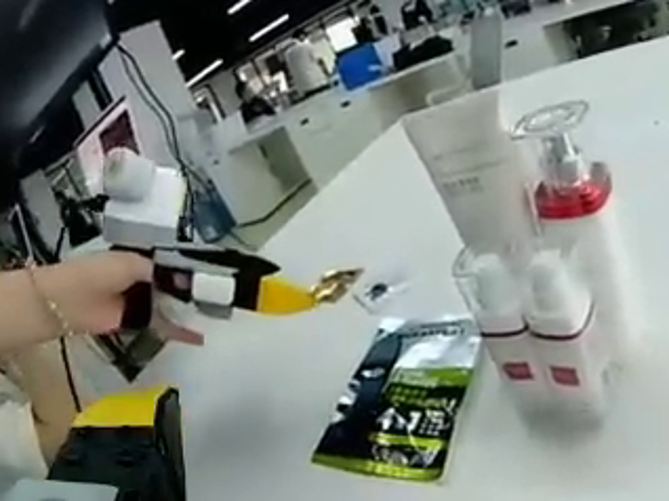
### distance from camera to the spot at (72, 327)? A rough figure will do.
approximately 0.30 m

### Which one is farther, camera-wise: the red collar at pixel (573, 196) or the spot at (127, 455)?
the red collar at pixel (573, 196)

### How far does the green-and-black packet at pixel (409, 405) lie from the point of view of this shot? A rough figure will do.
approximately 0.31 m

### Distance from camera: which is greater, the spot at (221, 102) or the tall white tube at pixel (472, 184)?
the spot at (221, 102)

### Tell me if the spot at (312, 483) is beyond 0.6 m from the camera.
no

